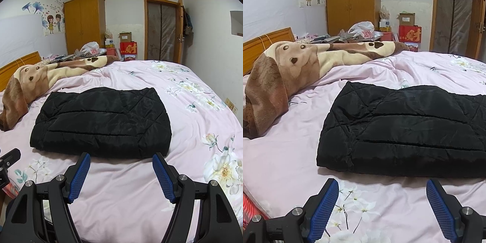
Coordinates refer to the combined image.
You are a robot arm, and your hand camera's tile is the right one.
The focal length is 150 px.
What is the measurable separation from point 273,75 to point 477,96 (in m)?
0.769

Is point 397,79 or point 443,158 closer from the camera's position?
point 443,158

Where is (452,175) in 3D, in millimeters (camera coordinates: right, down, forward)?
(193, 116, 280)

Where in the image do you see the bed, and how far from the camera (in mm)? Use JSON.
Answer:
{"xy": [286, 164], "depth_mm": 380}

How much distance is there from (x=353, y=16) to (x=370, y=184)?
98.75 inches

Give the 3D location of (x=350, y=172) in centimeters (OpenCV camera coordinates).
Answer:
(-3.3, 11.3, 33.0)

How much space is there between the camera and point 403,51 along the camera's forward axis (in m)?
1.172

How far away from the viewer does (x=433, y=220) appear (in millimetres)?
235

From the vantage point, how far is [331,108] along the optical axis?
0.420 m

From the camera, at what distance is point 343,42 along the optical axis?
118.4 centimetres

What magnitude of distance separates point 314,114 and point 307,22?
1.910 m

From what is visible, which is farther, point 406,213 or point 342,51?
point 342,51

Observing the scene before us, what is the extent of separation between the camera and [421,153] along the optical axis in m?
0.284

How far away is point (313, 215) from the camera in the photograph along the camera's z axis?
7.0 centimetres

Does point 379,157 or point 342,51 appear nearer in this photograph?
point 379,157

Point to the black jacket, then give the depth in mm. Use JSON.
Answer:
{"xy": [415, 137], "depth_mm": 306}

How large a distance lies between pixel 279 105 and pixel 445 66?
99.0 cm

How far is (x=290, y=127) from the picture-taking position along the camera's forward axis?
53.0 cm

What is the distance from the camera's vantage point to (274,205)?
0.267 m
